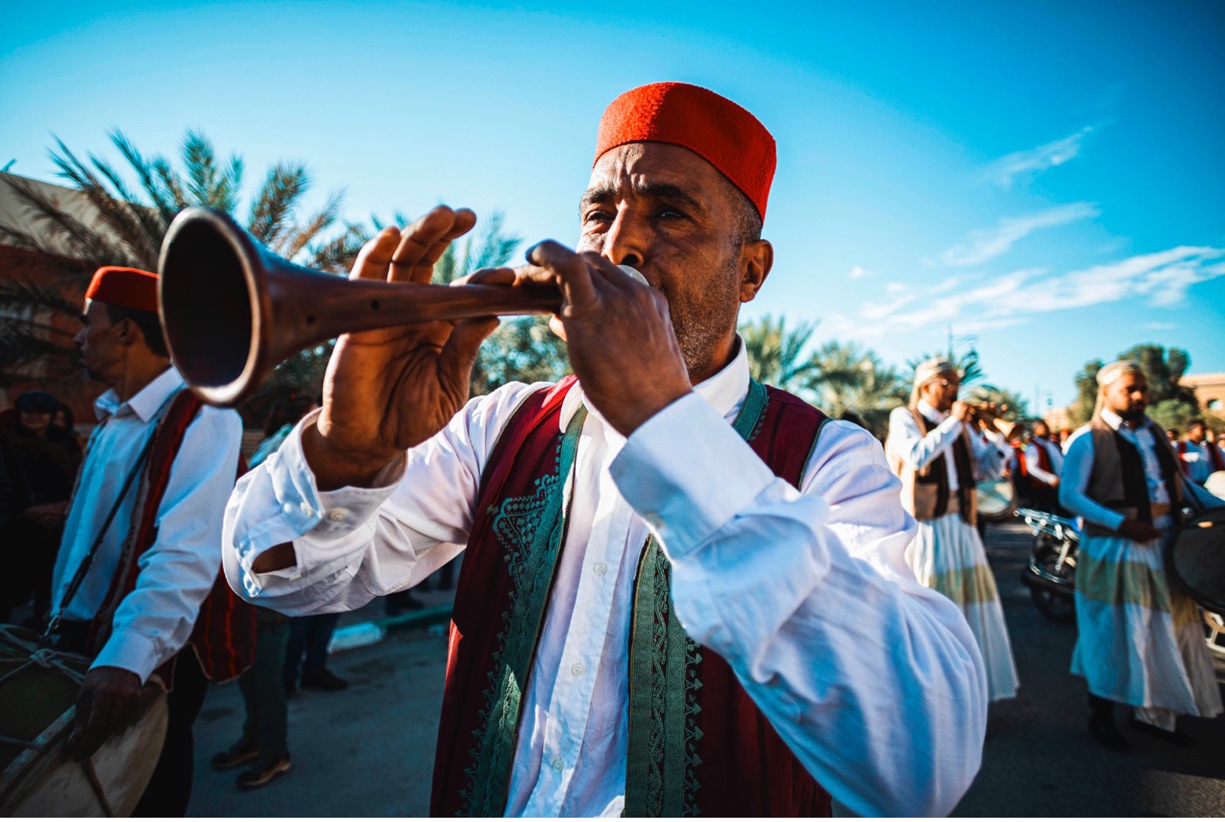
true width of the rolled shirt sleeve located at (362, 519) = 0.204 meters
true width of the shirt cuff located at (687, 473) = 0.107 meters
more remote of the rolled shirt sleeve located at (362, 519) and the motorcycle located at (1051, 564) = the motorcycle
